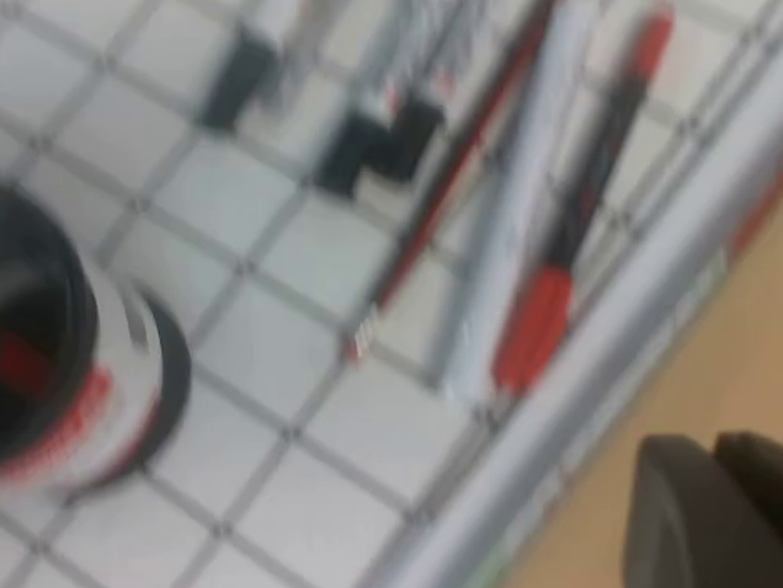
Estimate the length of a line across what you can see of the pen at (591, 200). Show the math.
Actual size ≈ 13.4 cm
Opposite edges: (508, 390), (672, 18)
Size in pixels = √((672 − 508)² + (390 − 18)²) = 407 px
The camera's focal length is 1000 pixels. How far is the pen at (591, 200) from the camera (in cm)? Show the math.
Depth = focal length × actual size / size in pixels = 1000 × 13.4 / 407 = 32.9 cm
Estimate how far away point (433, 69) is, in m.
0.34
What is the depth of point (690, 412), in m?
0.29
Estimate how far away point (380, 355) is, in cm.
33.1
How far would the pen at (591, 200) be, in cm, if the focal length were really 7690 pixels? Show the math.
Depth = focal length × actual size / size in pixels = 7690 × 13.4 / 407 = 253.2 cm
